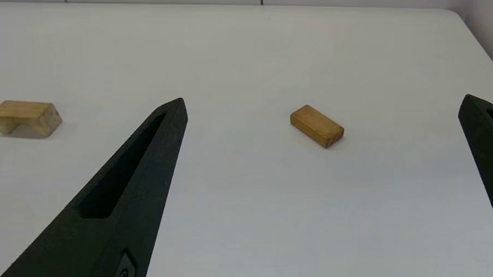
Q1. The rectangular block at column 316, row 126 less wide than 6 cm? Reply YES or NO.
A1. YES

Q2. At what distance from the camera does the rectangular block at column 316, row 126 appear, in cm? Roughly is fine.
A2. Approximately 40 cm

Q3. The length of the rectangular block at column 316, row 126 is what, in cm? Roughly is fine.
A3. Approximately 6 cm

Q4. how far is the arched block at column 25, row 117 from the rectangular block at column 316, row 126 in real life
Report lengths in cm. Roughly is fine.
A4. Approximately 34 cm

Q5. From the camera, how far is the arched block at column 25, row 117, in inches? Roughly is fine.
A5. Approximately 16 in

